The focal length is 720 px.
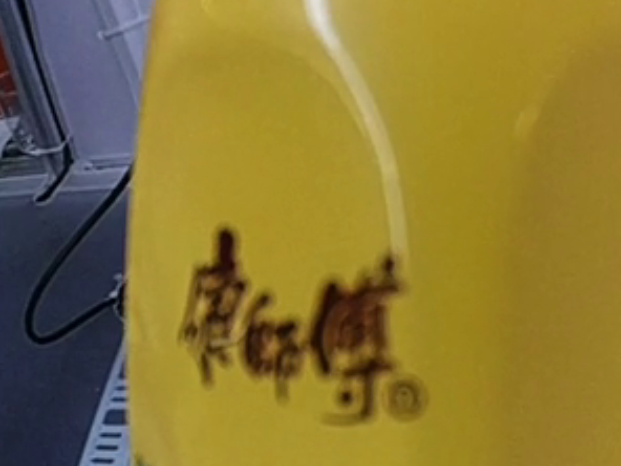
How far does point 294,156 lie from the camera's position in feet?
0.162

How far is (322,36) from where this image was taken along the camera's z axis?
1.93 inches

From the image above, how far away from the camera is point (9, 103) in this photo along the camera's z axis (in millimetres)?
811

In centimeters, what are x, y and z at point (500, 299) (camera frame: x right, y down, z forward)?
(1.2, 0.4, 4.5)

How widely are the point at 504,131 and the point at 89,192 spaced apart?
75.1cm

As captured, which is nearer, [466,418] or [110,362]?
[466,418]

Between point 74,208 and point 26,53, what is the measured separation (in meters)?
0.171

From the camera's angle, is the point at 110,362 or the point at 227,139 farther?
the point at 110,362

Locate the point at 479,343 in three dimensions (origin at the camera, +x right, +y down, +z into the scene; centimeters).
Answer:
(1.1, 0.7, 4.5)

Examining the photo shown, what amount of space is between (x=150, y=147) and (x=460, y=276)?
3.0 cm

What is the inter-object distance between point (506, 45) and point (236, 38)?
0.066 feet

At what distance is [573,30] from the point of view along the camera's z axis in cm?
4.6

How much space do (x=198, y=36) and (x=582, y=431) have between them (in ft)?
0.136

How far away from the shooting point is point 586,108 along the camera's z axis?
4.6 cm

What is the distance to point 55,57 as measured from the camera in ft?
2.368

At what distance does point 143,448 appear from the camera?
0.060 meters

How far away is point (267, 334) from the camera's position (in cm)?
5.0

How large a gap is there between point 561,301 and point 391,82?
0.73 inches

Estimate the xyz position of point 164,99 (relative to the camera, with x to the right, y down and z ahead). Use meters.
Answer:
(-0.012, -0.011, 0.059)

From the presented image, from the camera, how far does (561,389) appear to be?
4.4 centimetres

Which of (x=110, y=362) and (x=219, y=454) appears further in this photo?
(x=110, y=362)
